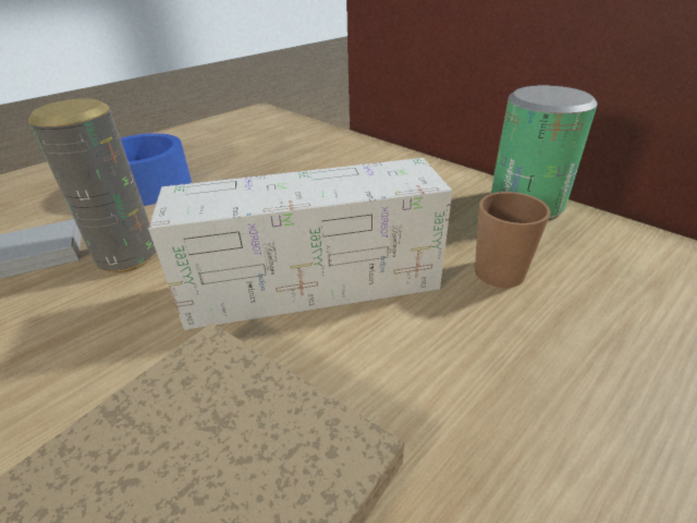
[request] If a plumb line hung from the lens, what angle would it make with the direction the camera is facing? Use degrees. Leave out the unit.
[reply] 54
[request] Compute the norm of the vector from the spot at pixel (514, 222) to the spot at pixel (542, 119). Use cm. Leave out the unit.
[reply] 12.2
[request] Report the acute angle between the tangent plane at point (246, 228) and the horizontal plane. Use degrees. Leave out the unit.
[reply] 90
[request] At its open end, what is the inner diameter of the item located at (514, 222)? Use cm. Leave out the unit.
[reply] 4.6
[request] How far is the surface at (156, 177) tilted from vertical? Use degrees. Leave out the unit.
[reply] 0
